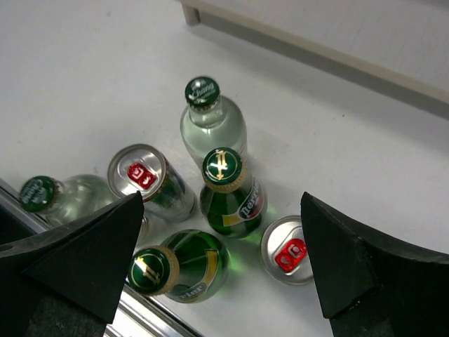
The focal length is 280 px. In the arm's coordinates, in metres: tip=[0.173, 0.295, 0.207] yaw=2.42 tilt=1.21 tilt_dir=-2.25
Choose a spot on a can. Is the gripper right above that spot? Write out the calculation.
Can: at (285, 260)
Going straight down, the gripper lands at: (236, 222)
Offset right in the image ≈ 0.039 m
Offset up in the image ≈ -0.029 m
Image right, in the arm's axes = (cos(yaw), sin(yaw)) = (cos(2.42), sin(2.42)) = (-0.751, 0.661)
Image up, in the arm's axes = (-sin(yaw), cos(yaw)) = (-0.661, -0.751)
Move = offset right × image right + offset up × image up = 0.039 × (-0.751, 0.661) + (-0.029) × (-0.661, -0.751) = (-0.010, 0.048) m
Goal = tip + move = (0.173, 0.295) + (-0.010, 0.048) = (0.163, 0.343) m
Distance to move = √((-0.010)² + 0.048²) = 0.049 m
Lined up (within 0.02 m)? 0.049 ≥ 0.02, so no
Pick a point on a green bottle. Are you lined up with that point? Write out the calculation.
Green bottle: at (186, 268)
Going straight down, the gripper lands at: (236, 222)
Offset right in the image ≈ -0.031 m
Offset up in the image ≈ -0.036 m
Image right, in the arm's axes = (cos(yaw), sin(yaw)) = (cos(2.42), sin(2.42)) = (-0.751, 0.661)
Image up, in the arm's axes = (-sin(yaw), cos(yaw)) = (-0.661, -0.751)
Move = offset right × image right + offset up × image up = -0.031 × (-0.751, 0.661) + (-0.036) × (-0.661, -0.751) = (0.047, 0.007) m
Goal = tip + move = (0.173, 0.295) + (0.047, 0.007) = (0.220, 0.302) m
Distance to move = √(0.047² + 0.007²) = 0.048 m
Lined up (within 0.02 m)? 0.048 ≥ 0.02, so no
